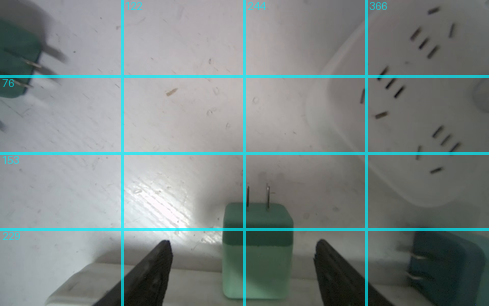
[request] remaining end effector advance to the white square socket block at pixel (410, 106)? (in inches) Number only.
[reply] 1.1
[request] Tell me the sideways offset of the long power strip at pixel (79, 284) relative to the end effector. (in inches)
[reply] 3.7 to the left
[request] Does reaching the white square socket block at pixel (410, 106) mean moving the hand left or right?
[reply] right
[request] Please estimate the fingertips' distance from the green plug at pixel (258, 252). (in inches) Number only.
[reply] 0.4
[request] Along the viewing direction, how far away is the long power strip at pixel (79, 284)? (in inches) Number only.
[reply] 3.9
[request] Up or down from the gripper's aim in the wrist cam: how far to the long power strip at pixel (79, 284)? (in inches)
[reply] 0.9 down
